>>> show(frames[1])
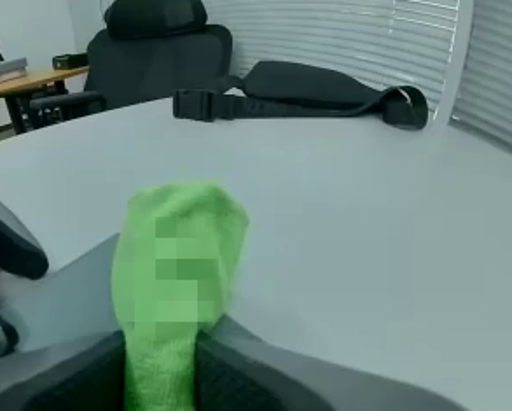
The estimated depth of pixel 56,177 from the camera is two hundred thirty-one millimetres.
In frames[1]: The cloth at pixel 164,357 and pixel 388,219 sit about two hundred sixteen millimetres from each other.
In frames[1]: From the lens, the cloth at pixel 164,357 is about eighty-seven millimetres away.
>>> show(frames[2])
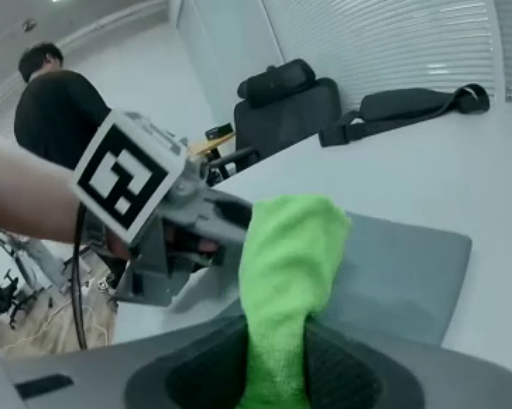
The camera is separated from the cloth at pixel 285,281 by one hundred millimetres.
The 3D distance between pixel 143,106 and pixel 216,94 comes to one thousand one hundred eighty-four millimetres.
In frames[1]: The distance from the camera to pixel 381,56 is six hundred twenty-one millimetres.
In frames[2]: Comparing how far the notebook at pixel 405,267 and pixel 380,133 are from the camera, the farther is pixel 380,133.
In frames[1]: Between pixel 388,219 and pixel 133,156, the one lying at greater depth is pixel 133,156.
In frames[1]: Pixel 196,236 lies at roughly one hundred ten millimetres from the camera.
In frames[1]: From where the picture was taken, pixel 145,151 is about two hundred ninety-nine millimetres away.
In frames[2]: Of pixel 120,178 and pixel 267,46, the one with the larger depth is pixel 267,46.
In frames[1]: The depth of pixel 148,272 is ninety-seven millimetres.
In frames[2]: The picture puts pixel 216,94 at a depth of two thousand five hundred seventy-six millimetres.
